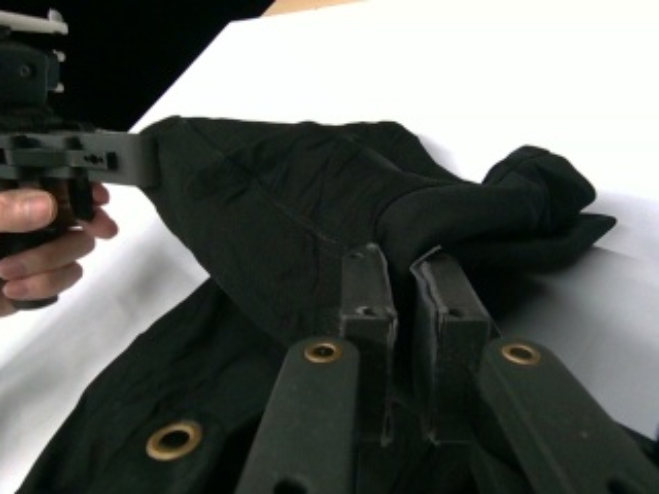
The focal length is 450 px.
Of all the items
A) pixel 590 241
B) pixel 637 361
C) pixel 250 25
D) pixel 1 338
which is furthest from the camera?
pixel 250 25

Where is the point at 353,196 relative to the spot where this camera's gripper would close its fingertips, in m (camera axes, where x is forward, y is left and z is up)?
(0.016, 0.007, 0.021)

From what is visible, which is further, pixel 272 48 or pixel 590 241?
pixel 272 48

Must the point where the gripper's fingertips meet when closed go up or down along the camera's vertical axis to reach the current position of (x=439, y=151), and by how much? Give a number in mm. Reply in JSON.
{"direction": "up", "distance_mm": 60}

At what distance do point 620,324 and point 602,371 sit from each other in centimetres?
1.8

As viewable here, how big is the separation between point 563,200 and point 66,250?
0.885 ft

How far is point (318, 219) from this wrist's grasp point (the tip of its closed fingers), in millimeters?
31

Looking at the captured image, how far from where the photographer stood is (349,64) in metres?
0.369

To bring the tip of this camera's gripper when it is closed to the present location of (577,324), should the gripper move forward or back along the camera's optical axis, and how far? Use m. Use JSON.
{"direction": "forward", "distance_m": 0.040}

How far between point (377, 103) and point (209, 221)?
18.2 cm

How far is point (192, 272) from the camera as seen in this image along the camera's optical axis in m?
0.308

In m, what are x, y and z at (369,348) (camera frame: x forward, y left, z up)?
(0.076, -0.007, -0.017)

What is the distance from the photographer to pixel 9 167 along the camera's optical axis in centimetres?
21.9

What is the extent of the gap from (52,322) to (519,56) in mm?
410

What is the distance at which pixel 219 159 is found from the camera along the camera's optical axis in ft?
0.584

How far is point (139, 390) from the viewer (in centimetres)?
22.7

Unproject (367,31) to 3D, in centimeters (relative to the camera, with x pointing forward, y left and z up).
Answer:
(38.5, -3.3, 18.6)

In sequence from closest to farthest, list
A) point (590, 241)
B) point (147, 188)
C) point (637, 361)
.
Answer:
point (637, 361) → point (590, 241) → point (147, 188)

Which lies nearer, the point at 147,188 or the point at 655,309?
the point at 655,309

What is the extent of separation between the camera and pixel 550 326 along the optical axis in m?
0.157

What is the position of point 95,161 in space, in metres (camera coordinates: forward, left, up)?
(0.219, 0.112, 0.041)

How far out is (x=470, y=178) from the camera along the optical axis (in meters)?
0.219

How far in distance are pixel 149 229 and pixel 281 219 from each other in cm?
27.9

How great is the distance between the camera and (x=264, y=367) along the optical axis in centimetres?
21.5

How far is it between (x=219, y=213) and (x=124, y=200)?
34.1 centimetres

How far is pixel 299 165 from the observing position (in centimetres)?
15.9
